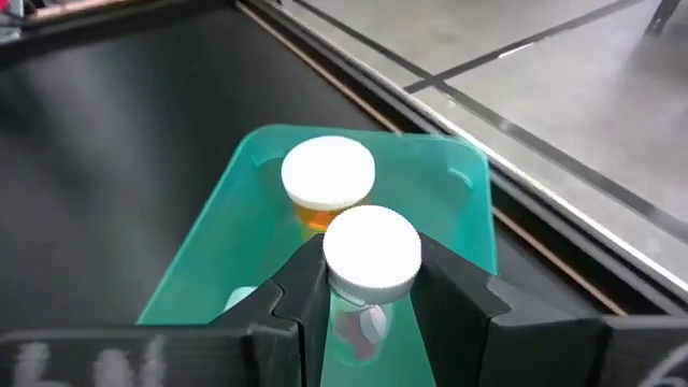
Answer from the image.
From the viewpoint of this photo, the teal bin is 18.0 cm away.
The Euclidean distance from the teal bin located at [463, 176] to the white cap located at [327, 176] measures 7.0 cm.
Measured across, the white cap comes to 4.5 cm.
The estimated depth of the white-capped medicine bottle from the camera is 8.9 cm.
